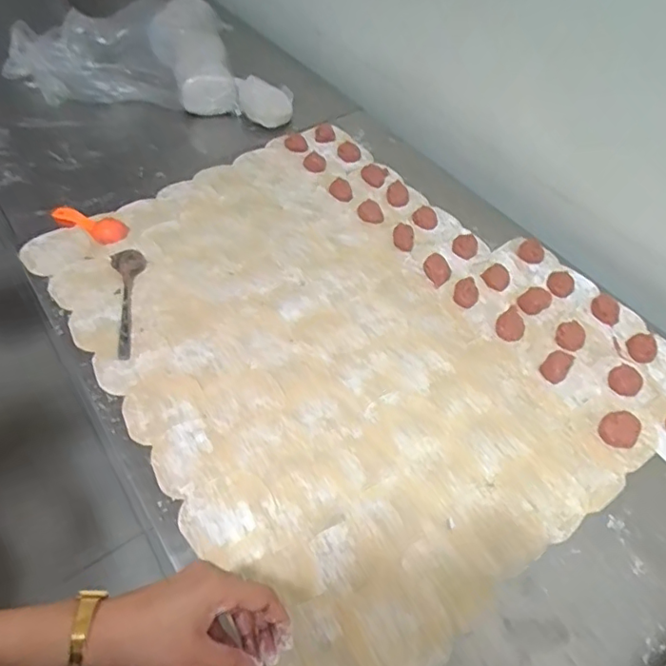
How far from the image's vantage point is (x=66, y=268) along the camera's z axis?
714 millimetres

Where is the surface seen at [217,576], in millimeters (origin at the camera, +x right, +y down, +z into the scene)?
(-83, 174, 394)

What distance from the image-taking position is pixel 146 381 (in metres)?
0.614

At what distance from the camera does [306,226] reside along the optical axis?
766mm

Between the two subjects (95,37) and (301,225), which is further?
(95,37)

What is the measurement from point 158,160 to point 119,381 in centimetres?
45.2

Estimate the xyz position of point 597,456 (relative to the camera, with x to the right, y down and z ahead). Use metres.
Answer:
(0.269, 0.126, 0.562)

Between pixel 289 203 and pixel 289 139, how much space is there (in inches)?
6.05

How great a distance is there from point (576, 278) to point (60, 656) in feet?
2.192

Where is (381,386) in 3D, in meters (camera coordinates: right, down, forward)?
(0.053, 0.060, 0.611)

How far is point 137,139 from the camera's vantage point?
0.899 metres

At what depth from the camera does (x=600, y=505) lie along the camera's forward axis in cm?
53.2

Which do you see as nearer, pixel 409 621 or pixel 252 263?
pixel 409 621

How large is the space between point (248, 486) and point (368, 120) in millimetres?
654

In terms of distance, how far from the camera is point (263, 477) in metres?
0.540

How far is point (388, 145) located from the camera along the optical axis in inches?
37.88

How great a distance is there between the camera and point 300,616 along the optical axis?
46.5cm

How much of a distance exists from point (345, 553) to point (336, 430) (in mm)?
124

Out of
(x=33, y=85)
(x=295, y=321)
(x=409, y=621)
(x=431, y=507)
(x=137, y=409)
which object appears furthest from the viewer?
(x=33, y=85)

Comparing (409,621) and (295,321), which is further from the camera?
(295,321)

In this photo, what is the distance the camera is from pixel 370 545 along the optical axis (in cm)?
50.1

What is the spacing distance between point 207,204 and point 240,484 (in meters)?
0.412

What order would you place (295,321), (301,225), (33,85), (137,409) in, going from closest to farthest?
(137,409) → (295,321) → (301,225) → (33,85)
